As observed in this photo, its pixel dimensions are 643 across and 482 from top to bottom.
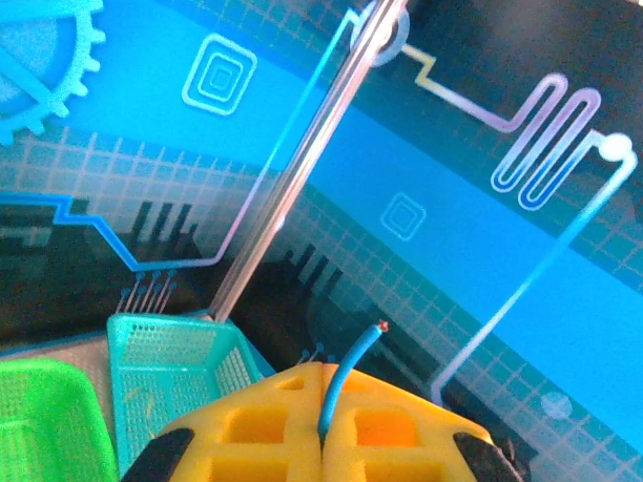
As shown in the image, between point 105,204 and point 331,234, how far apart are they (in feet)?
1.446

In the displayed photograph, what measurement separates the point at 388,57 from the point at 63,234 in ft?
2.154

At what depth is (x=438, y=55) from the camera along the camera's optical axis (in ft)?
2.431

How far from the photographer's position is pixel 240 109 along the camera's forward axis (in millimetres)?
712

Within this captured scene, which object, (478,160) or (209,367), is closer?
(478,160)

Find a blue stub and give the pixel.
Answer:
(350,365)

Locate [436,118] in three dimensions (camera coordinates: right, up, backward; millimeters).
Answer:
(211, 226, -748)

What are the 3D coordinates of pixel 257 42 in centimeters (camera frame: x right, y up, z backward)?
(-10.2, 31.8, -64.8)

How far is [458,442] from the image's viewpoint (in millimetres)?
61

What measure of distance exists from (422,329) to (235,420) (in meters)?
0.753

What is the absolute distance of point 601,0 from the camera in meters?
0.606

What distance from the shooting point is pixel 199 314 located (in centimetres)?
101.4

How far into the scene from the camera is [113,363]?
623 mm

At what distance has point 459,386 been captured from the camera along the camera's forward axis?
2.451 feet

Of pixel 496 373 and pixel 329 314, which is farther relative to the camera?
pixel 329 314

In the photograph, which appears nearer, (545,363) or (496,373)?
(545,363)

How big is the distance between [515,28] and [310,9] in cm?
34.1

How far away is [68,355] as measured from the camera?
718 millimetres
